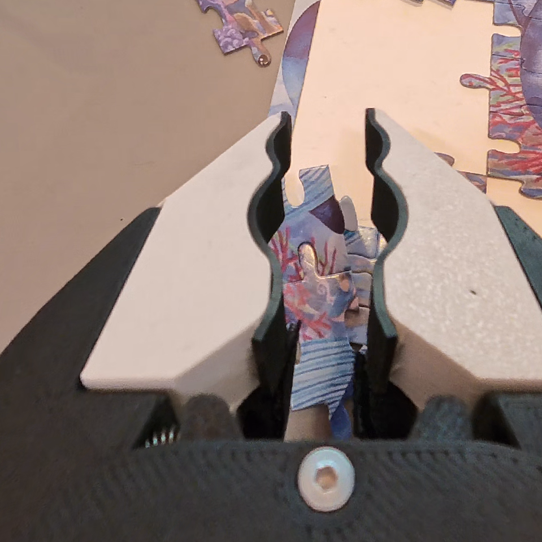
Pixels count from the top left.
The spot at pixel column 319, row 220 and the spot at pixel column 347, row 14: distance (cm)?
Somewhere around 11.5 cm.
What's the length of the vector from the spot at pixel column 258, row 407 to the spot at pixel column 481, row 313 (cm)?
Looks like 13.5 cm.
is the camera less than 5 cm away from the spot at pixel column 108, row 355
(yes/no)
no
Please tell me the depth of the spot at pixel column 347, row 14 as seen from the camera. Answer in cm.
21.5 cm, roughly.
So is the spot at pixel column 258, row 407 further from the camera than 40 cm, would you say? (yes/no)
no
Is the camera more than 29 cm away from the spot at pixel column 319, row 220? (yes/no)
no
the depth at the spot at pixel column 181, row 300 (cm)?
Roughly 8.0 cm.
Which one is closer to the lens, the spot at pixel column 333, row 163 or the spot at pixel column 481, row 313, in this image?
The spot at pixel column 481, row 313, I think.
